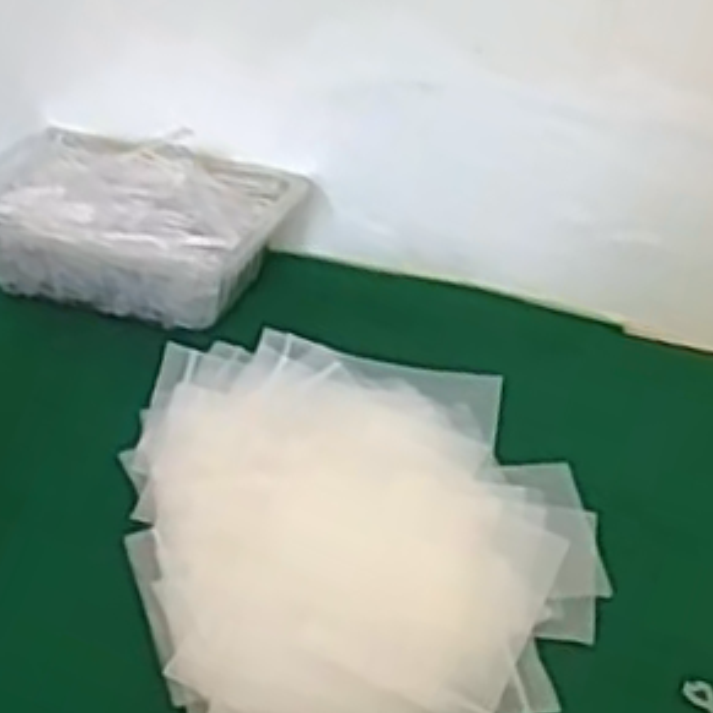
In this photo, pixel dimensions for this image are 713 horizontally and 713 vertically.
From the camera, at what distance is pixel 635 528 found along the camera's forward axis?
630 millimetres

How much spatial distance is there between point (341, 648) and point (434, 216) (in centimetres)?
31.1

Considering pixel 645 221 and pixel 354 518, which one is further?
pixel 645 221

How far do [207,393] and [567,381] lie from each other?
0.617 feet

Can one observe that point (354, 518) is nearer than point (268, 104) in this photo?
Yes

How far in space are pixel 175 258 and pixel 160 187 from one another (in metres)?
0.067

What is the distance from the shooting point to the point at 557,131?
0.747 m

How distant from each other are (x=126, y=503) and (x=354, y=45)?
300 mm

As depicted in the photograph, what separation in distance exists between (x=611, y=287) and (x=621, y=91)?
0.105m

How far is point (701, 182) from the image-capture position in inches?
28.86

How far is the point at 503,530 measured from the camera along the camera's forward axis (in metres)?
0.617

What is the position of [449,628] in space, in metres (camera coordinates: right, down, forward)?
(0.038, 0.110, 0.564)

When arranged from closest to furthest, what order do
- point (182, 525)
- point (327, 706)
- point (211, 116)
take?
point (327, 706)
point (182, 525)
point (211, 116)

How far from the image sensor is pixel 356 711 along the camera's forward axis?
525 mm

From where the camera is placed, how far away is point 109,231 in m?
0.749

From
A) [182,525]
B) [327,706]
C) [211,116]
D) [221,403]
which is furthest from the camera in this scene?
[211,116]

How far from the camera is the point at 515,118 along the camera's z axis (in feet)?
2.466

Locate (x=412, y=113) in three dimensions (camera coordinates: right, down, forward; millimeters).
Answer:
(30, -129, 770)

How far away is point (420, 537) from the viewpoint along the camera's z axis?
60.6 cm

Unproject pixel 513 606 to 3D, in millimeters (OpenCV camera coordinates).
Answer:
(65, 104, 579)

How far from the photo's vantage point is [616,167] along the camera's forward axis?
2.443ft

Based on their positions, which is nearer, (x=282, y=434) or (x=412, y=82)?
(x=282, y=434)

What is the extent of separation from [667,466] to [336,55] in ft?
0.956
